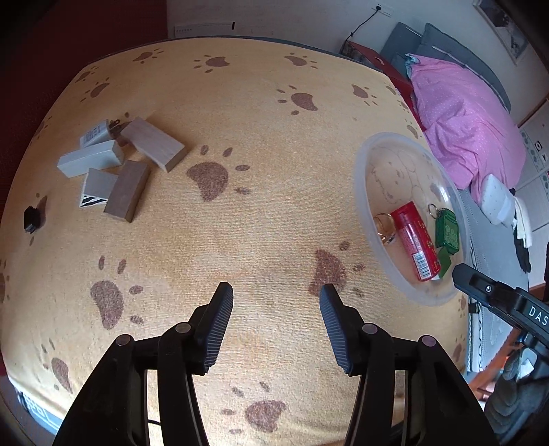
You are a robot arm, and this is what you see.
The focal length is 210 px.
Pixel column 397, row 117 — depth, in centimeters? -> Around 31.0 cm
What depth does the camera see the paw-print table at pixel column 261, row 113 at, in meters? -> Around 0.233 m
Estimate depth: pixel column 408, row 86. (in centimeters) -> Around 87.6 cm
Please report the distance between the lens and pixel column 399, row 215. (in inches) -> Around 8.1 in
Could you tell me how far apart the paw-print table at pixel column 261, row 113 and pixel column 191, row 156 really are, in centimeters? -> Around 10.4 cm
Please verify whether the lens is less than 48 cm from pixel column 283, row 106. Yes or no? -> Yes
